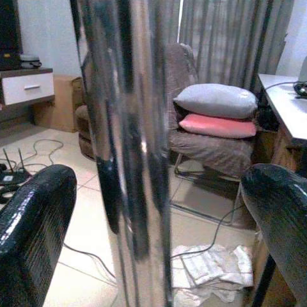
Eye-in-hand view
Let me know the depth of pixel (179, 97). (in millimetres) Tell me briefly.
I'd estimate 1368 mm.
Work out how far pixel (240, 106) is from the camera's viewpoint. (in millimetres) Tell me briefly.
Around 1240 mm.
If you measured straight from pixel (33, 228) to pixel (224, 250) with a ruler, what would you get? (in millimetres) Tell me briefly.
1146 mm
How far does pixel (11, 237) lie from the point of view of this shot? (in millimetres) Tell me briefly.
The depth is 60 mm.
